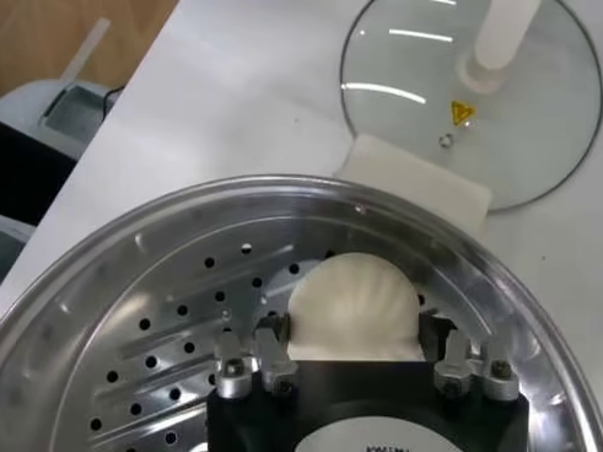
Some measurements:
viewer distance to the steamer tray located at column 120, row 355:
25.5 cm
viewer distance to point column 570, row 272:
37.9 cm
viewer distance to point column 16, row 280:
42.5 cm
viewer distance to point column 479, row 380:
15.0 cm
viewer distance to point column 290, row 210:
25.4 cm
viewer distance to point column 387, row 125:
42.1 cm
